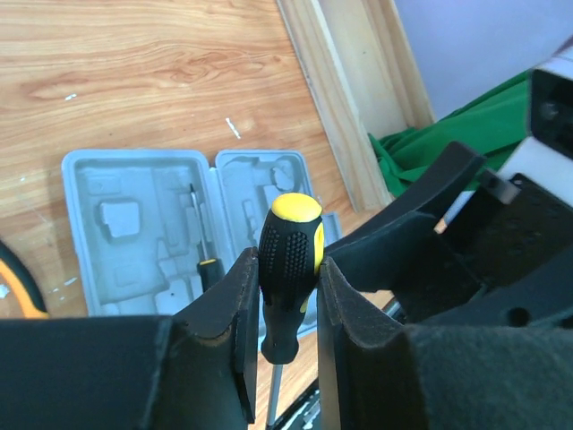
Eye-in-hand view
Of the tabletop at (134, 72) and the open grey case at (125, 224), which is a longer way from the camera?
tabletop

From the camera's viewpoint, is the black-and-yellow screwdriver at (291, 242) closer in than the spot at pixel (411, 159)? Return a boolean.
true

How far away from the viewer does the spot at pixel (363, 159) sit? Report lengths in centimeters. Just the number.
46.3

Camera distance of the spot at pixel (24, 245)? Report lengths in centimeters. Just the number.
24.9

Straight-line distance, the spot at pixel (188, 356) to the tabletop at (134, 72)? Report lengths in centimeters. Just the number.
35.0

